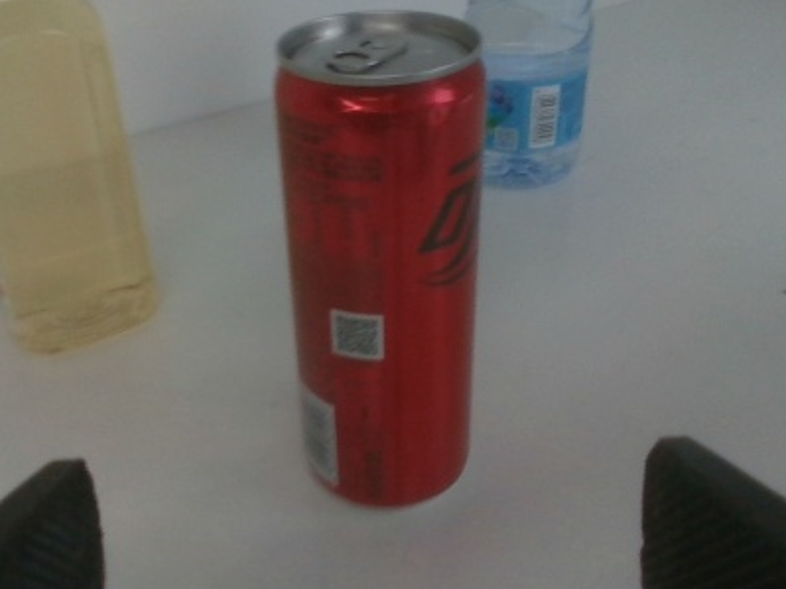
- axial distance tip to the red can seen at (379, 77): 11.4 cm
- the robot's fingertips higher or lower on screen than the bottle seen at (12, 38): lower
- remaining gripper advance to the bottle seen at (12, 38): 21.9 cm
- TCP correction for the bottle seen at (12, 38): left by 11.9 cm, then up by 4.2 cm
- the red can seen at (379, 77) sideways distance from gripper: right by 0.4 cm
